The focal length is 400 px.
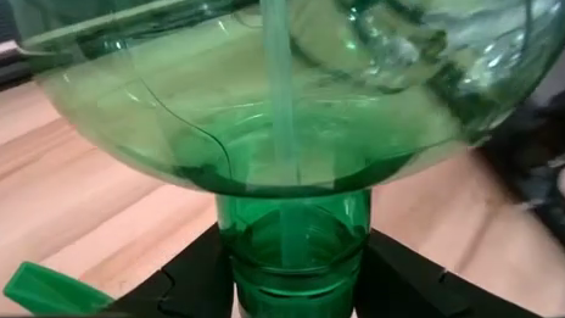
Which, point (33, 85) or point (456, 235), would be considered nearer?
point (33, 85)

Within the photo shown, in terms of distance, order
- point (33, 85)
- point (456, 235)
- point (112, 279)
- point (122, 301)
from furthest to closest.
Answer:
1. point (456, 235)
2. point (33, 85)
3. point (112, 279)
4. point (122, 301)

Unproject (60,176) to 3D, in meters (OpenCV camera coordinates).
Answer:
(-0.170, 0.013, 0.290)

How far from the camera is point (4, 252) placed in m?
0.250

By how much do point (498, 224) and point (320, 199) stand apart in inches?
20.57

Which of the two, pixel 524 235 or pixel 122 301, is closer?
pixel 122 301

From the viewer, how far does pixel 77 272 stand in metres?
0.267

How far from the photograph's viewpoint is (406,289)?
0.229ft

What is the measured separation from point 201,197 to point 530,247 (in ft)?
1.458

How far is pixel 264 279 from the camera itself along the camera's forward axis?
0.267ft

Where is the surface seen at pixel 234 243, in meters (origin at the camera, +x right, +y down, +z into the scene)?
(-0.010, 0.018, 0.083)

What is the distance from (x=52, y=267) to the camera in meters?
0.261

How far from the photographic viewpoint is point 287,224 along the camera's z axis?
0.077 m

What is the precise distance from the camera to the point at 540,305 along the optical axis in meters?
0.487

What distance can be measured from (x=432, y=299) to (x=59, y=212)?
0.938 ft

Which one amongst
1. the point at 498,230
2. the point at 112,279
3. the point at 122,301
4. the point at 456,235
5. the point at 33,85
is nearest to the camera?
the point at 122,301

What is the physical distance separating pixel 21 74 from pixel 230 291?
1.000 feet

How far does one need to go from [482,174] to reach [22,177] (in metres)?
0.537

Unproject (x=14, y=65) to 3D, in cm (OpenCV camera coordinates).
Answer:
(-21.2, -7.4, 29.8)

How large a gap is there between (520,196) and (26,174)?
58.2cm

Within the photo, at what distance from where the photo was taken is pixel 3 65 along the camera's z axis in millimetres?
293

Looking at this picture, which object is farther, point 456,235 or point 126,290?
point 456,235

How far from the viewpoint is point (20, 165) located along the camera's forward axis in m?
0.279
